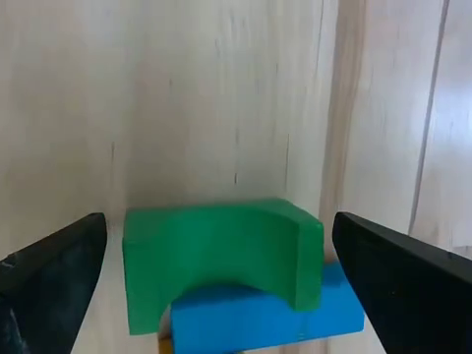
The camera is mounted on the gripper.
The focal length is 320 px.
Query: How close are the fingertips to the green block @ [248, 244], distance-wise? No need to be exact. Tell me briefly.
Result: Around 9 millimetres, I'd say.
